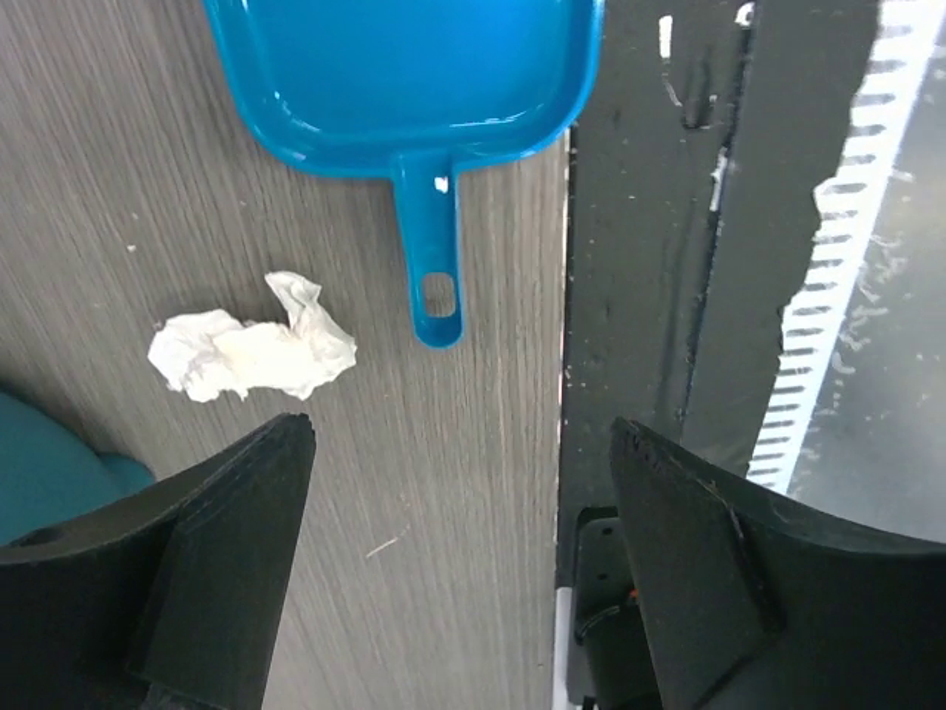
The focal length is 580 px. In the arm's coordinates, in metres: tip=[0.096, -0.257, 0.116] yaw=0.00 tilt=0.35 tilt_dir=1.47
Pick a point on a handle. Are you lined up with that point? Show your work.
Handle: at (424, 176)
Spot straight below the gripper: (455, 292)
Error right in the picture ~ -0.011 m
Error up in the picture ~ 0.043 m
Picture right, in the arm's axes = (cos(yaw), sin(yaw)) = (cos(0.00), sin(0.00)) = (1.000, 0.000)
Picture up, in the arm's axes = (-sin(yaw), cos(yaw)) = (0.000, 1.000)
Move = error right * picture right + error up * picture up = -0.011 * (1.000, 0.000) + 0.043 * (0.000, 1.000) = (-0.011, 0.043) m
New position = tip + move = (0.096, -0.257) + (-0.011, 0.043) = (0.085, -0.214) m
Length of the move = sqrt((-0.011)**2 + 0.043**2) = 0.044 m
Lined up (within 0.02 m)? 0.044 >= 0.02, so no
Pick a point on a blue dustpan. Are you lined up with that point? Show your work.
Blue dustpan: at (408, 92)
Spot straight below the gripper: (455, 292)
Error right in the picture ~ -0.016 m
Error up in the picture ~ 0.069 m
Picture right, in the arm's axes = (cos(yaw), sin(yaw)) = (cos(0.00), sin(0.00)) = (1.000, 0.000)
Picture up, in the arm's axes = (-sin(yaw), cos(yaw)) = (0.000, 1.000)
Move = error right * picture right + error up * picture up = -0.016 * (1.000, 0.000) + 0.069 * (0.000, 1.000) = (-0.016, 0.069) m
New position = tip + move = (0.096, -0.257) + (-0.016, 0.069) = (0.080, -0.188) m
Length of the move = sqrt((-0.016)**2 + 0.069**2) = 0.071 m
Lined up (within 0.02 m)? 0.071 >= 0.02, so no
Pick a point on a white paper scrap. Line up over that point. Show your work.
White paper scrap: at (209, 354)
Spot straight below the gripper: (455, 292)
Error right in the picture ~ -0.096 m
Error up in the picture ~ -0.021 m
Picture right, in the arm's axes = (cos(yaw), sin(yaw)) = (cos(0.00), sin(0.00)) = (1.000, 0.000)
Picture up, in the arm's axes = (-sin(yaw), cos(yaw)) = (0.000, 1.000)
Move = error right * picture right + error up * picture up = -0.096 * (1.000, 0.000) + (-0.021) * (0.000, 1.000) = (-0.096, -0.021) m
New position = tip + move = (0.096, -0.257) + (-0.096, -0.021) = (0.000, -0.278) m
Length of the move = sqrt((-0.096)**2 + (-0.021)**2) = 0.098 m
Lined up before moving (within 0.02 m)? 0.098 >= 0.02, so no
